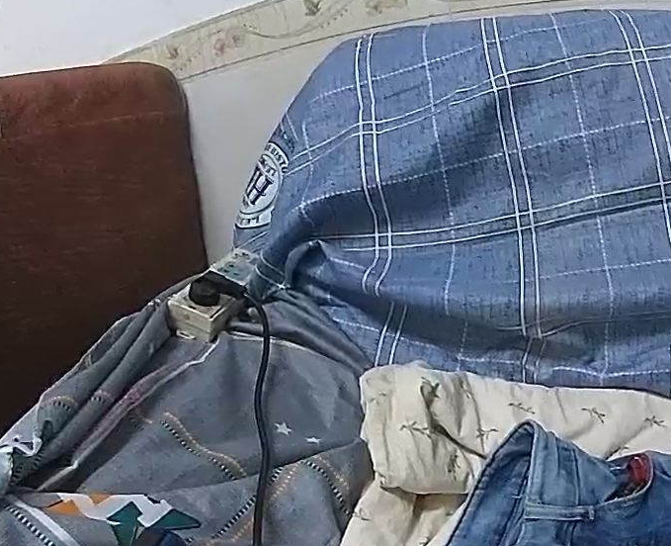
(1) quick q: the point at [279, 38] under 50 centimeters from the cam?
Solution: No
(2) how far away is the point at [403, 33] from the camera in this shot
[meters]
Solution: 0.737 meters
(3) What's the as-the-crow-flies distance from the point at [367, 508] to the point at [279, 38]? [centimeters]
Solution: 81.6 centimeters
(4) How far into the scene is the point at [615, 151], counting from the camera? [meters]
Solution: 0.572 meters
